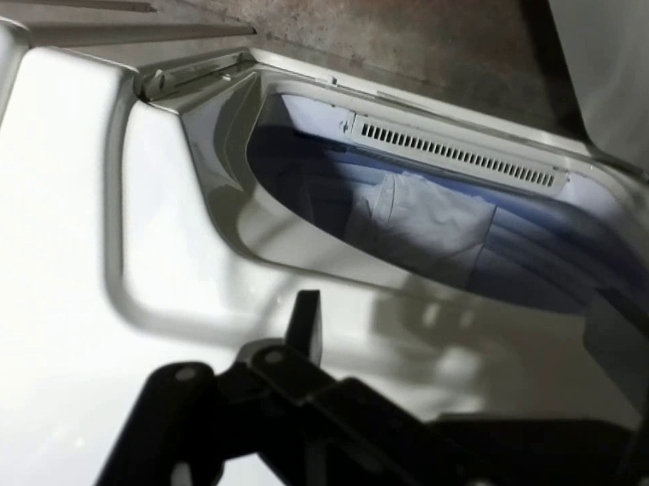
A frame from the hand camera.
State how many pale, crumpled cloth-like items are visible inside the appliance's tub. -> There is one pale, crumpled item visible in the tub.
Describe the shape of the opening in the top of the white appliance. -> Rounded, roughly oval
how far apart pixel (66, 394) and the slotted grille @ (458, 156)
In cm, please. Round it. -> 55
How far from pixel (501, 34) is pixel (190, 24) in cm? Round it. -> 69
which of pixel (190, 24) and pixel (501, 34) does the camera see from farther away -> pixel (501, 34)
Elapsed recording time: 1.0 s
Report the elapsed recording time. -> The elapsed recording time is 1.0 s.
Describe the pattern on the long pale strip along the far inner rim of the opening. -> A row of narrow parallel slots
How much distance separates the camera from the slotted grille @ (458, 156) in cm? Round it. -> 68
